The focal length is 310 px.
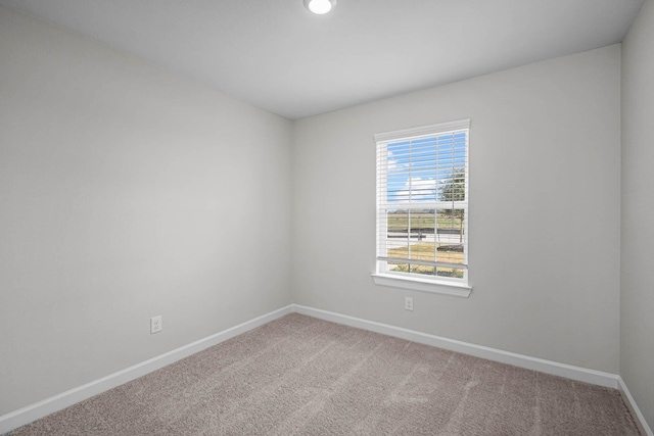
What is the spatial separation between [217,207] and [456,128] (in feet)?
7.76

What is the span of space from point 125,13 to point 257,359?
2.65m

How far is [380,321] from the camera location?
3258 mm

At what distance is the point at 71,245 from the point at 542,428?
123 inches

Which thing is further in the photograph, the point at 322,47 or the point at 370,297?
the point at 370,297

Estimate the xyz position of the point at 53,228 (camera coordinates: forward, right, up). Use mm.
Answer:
(1976, -1746, -65)

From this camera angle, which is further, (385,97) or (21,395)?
(385,97)

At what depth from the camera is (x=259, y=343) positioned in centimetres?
299

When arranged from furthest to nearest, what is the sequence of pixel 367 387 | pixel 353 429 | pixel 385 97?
1. pixel 385 97
2. pixel 367 387
3. pixel 353 429

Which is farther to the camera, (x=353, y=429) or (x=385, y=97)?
(x=385, y=97)

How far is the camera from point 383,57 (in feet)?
7.80

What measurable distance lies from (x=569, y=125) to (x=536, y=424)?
6.78ft

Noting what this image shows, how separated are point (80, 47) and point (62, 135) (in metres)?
0.62

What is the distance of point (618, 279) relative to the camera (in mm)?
2182

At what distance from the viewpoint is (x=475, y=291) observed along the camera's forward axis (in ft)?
8.94

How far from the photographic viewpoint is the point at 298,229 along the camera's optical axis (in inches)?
154

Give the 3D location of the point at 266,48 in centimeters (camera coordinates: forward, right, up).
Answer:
(225, -44, 123)

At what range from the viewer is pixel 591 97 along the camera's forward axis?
7.38ft

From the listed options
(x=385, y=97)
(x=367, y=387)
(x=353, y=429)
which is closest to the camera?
(x=353, y=429)

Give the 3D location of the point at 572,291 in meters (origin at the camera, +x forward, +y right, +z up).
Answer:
(2.32, 1.85, -0.55)

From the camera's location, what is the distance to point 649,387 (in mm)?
1677

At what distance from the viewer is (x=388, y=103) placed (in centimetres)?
319

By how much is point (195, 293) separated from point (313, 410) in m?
1.51
